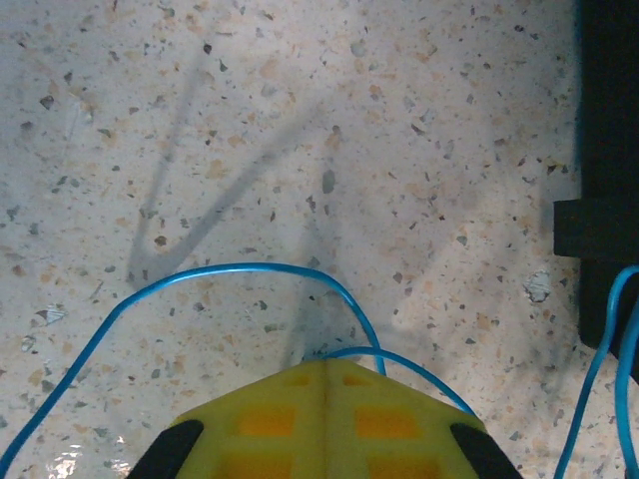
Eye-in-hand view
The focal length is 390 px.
(1) Tell me the distance between point (x=537, y=72) and point (x=340, y=116). I need it in millimeters.
Solution: 56
(2) How far into the scene is point (x=537, y=72), counting from the camera? I need it in millimeters.
Solution: 103
(3) what depth is point (x=109, y=88) at
I need it in millimeters.
Solution: 86
(4) Check whether the distance from the camera to point (x=354, y=428) is below 40 millimetres. Reply YES or NO.
Solution: NO.
(5) How far is point (x=239, y=195) from where the picture was taken? I need it in millimeters.
Solution: 91
(6) Please tell me the depth of point (x=293, y=232) as seen from the camera. I need it in millimeters.
Solution: 93
(7) Estimate, in the real 3D scene, the distance from point (x=109, y=88) to point (x=336, y=359). I need it in millimeters.
Solution: 79
